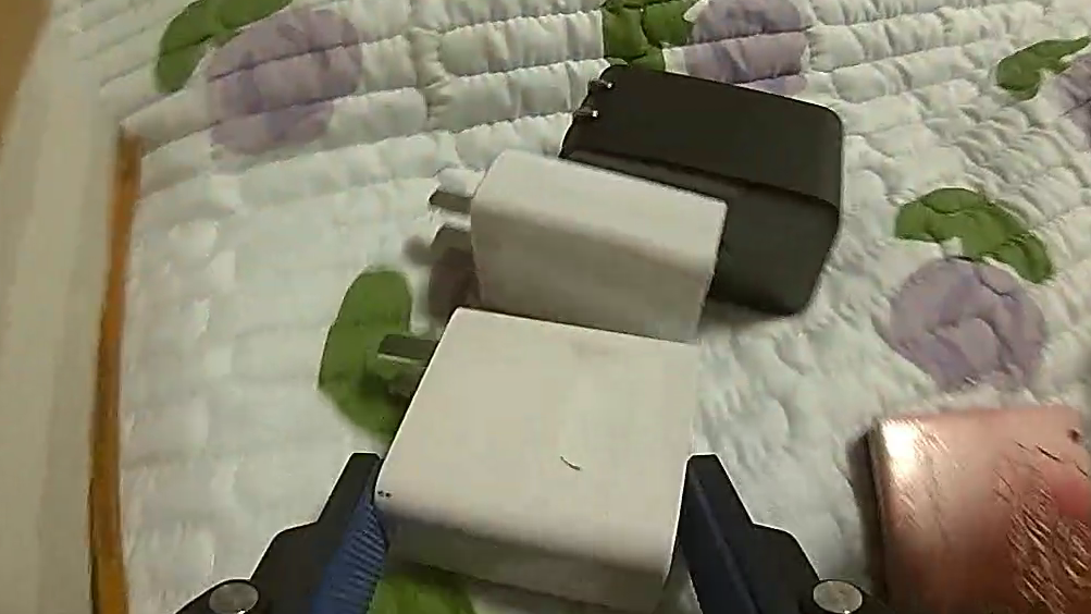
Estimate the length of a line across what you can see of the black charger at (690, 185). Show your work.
Actual size: about 6.5 cm
Edges: (557, 154), (840, 220)
Size in pixels = sqrt((840 - 557)^2 + (220 - 154)^2) = 291 px
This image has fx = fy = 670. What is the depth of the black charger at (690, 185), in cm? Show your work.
Depth = focal length * actual size / size in pixels = 670 * 6.5 / 291 = 15.0 cm
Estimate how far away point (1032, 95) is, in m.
0.171
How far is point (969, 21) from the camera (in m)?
0.199
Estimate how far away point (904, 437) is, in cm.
12.9
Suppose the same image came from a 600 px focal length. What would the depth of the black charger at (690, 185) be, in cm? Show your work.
Depth = focal length * actual size / size in pixels = 600 * 6.5 / 291 = 13.4 cm
